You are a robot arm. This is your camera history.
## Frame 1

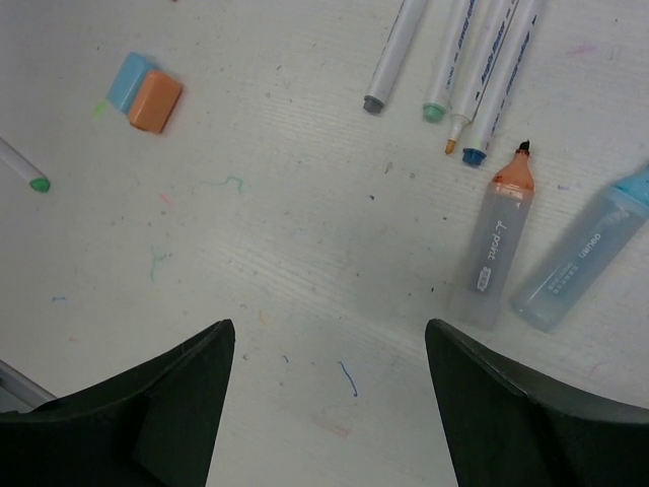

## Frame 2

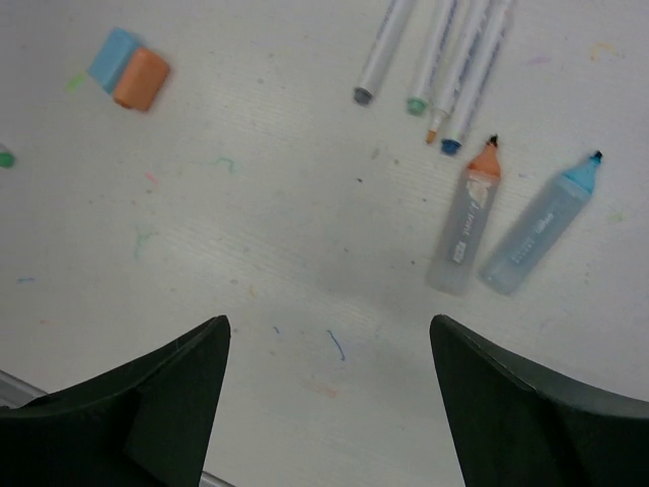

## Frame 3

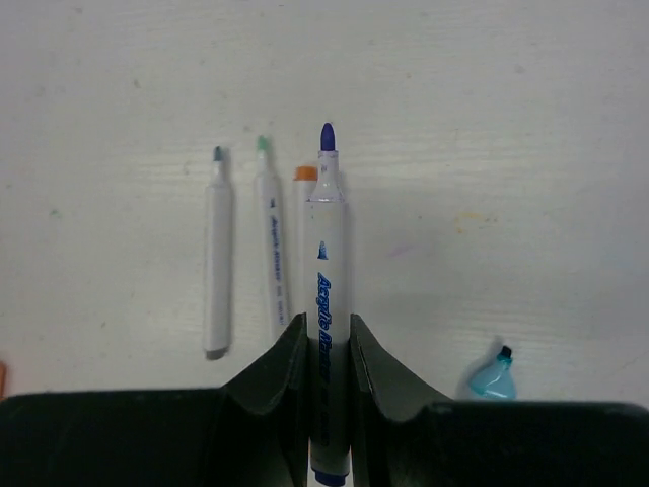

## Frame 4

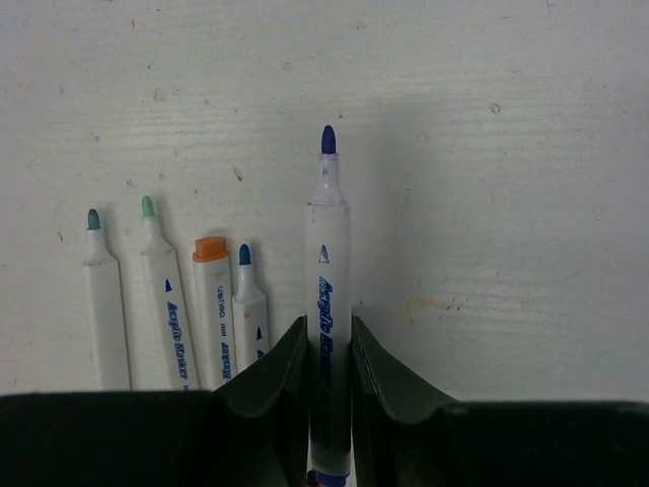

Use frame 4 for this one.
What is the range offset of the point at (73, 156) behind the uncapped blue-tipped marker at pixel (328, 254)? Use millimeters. 42 millimetres
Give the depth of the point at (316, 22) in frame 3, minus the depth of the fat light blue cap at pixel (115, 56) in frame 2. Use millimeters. -85 millimetres
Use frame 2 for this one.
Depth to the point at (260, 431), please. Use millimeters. 295 millimetres
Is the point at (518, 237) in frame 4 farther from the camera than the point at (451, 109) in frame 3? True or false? False
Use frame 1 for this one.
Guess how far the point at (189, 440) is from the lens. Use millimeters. 104 millimetres
